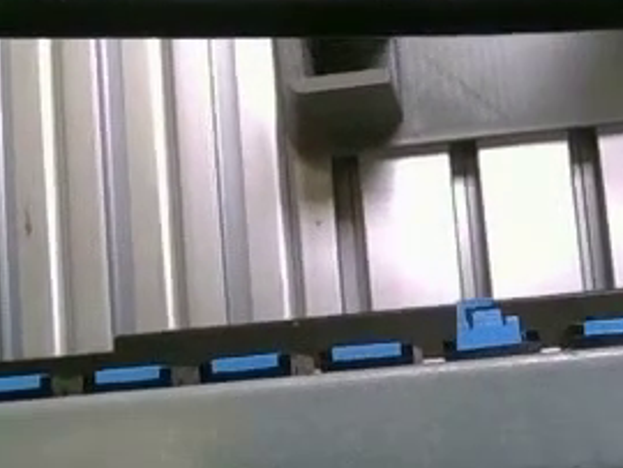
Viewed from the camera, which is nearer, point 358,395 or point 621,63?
point 358,395

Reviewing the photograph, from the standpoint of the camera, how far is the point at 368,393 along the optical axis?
12.3cm

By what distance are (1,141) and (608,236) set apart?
20.9 cm

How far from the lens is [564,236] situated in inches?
11.39

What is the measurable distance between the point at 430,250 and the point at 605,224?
5.8cm

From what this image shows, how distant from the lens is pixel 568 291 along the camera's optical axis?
0.940ft

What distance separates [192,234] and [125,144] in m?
0.040

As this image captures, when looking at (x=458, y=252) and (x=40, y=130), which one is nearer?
(x=458, y=252)

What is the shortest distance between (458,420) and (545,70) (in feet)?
0.644

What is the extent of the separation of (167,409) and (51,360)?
18.7cm

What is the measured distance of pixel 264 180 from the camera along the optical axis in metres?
0.309

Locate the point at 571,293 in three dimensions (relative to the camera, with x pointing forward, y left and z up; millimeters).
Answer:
(279, -82, -19)

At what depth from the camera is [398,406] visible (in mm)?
122

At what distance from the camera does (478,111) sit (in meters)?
0.295

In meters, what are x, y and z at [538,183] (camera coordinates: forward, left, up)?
(0.293, -0.075, 0.017)

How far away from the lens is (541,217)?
29.2 centimetres

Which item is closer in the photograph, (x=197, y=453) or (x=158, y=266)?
(x=197, y=453)

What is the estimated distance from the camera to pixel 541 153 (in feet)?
0.966

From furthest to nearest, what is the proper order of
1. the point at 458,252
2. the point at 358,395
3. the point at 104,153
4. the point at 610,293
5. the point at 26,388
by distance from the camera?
the point at 104,153 > the point at 458,252 > the point at 610,293 > the point at 26,388 > the point at 358,395

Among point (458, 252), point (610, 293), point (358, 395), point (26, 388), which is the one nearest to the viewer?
point (358, 395)

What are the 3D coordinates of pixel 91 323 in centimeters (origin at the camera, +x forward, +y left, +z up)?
(31.2, 7.3, -3.0)

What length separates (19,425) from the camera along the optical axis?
0.131 metres

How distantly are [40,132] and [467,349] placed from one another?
0.740 feet
